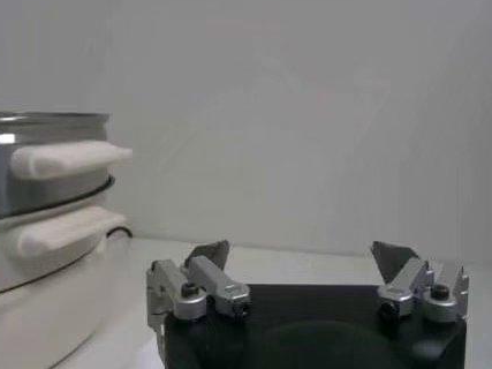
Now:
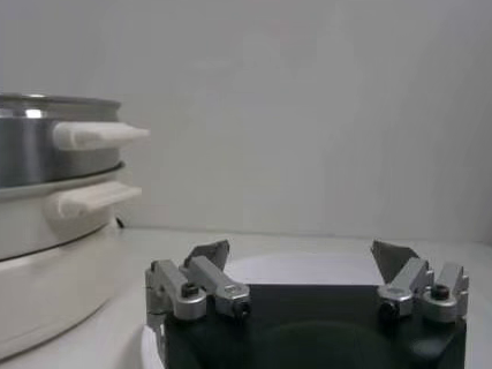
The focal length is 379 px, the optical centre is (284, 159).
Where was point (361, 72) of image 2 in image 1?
[384, 71]
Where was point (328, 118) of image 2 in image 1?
[347, 123]
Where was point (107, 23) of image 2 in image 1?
[112, 22]
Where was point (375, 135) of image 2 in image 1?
[399, 143]
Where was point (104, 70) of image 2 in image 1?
[110, 73]
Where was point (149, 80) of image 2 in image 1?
[155, 82]
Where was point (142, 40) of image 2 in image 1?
[148, 40]
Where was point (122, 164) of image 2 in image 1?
[112, 181]
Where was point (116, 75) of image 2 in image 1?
[123, 77]
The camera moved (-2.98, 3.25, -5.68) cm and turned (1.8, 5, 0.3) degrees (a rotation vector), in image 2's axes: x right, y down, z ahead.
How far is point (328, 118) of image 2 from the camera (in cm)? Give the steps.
In image 1: (347, 123)
Lens distortion: small
Corrected for the turn = (347, 123) rotated by (-1.8, -5, -0.3) degrees = (313, 135)
Disparity in y = 135 - 118 = 17 px
Pixels from centre = 135 - 159 = -24 px
Depth = (focal length * move down - pixels from centre * move ahead) / disparity = (379 * 3.25 - (-24) * (-5.68)) / 17 = (1231.75 - 136.32) / 17 = 1095.43 / 17 = 64.4 cm
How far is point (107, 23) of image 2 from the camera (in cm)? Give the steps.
In image 1: (112, 22)
Lens distortion: small
Corrected for the turn = (112, 22) rotated by (-1.8, -5, -0.3) degrees = (72, 31)
Disparity in x = 72 - 107 = -35 px
Pixels from centre = 72 - 284 = -212 px
Depth = (focal length * move right - pixels from centre * move ahead) / disparity = (379 * (-2.98) - (-212) * (-5.68)) / (-35) = (-1129.42 - 1204.16) / (-35) = -2333.58 / (-35) = 66.7 cm
